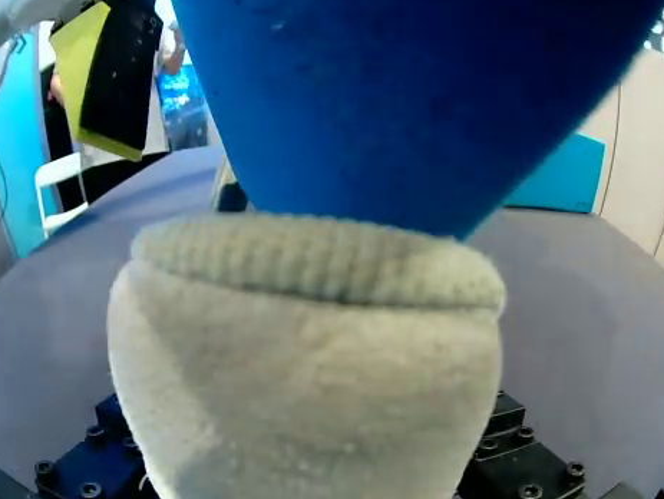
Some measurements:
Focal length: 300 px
Which object lies further away from the lens, the spot at pixel (72, 406) or the spot at pixel (473, 383)?
A. the spot at pixel (72, 406) B. the spot at pixel (473, 383)
A
From the spot at pixel (534, 379), how far is the spot at pixel (372, 330)?
A. 24 millimetres B. 87 millimetres C. 166 millimetres D. 45 millimetres
C
If you measured straight from the spot at pixel (212, 175) to the spot at pixel (53, 243) with a ruler, what would you get?
A. 473 millimetres B. 310 millimetres
B
Which lies at the greater depth: the spot at pixel (558, 337) or the spot at pixel (212, 175)?
A. the spot at pixel (212, 175) B. the spot at pixel (558, 337)
A
The spot at pixel (372, 330) or the spot at pixel (53, 243), farther from camera?
A. the spot at pixel (53, 243) B. the spot at pixel (372, 330)
A
please estimate depth for the spot at pixel (534, 379)
A. 35 millimetres B. 70 millimetres C. 139 millimetres D. 280 millimetres
C
